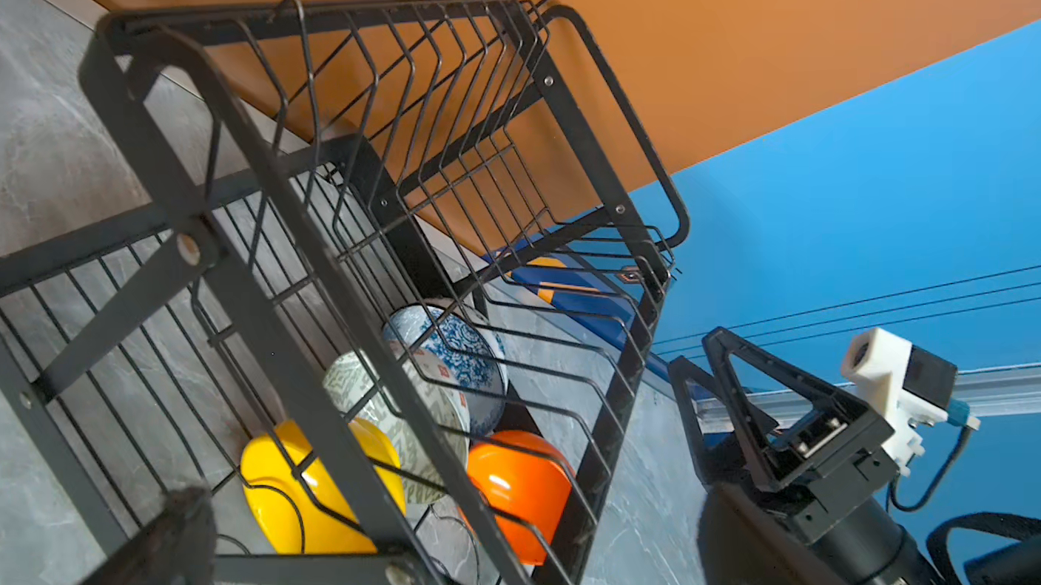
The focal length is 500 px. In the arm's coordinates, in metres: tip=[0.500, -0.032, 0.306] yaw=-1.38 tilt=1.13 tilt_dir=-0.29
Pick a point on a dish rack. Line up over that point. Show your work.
Dish rack: at (353, 194)
Going straight down, the gripper lands at: (104, 512)
Offset right in the picture ~ 0.138 m
Offset up in the picture ~ 0.243 m
Picture right, in the arm's axes = (cos(yaw), sin(yaw)) = (cos(-1.38), sin(-1.38)) = (0.190, -0.982)
Picture up, in the arm's axes = (-sin(yaw), cos(yaw)) = (0.982, 0.190)
Move = offset right * picture right + offset up * picture up = 0.138 * (0.190, -0.982) + 0.243 * (0.982, 0.190) = (0.265, -0.089) m
New position = tip + move = (0.500, -0.032) + (0.265, -0.089) = (0.765, -0.121) m
Length of the move = sqrt(0.265**2 + (-0.089)**2) = 0.280 m
Lined up already (within 0.02 m)? 0.280 >= 0.02, so no
